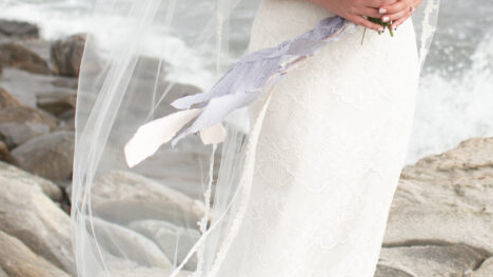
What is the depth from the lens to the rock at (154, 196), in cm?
316.6
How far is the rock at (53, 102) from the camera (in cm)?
892.2
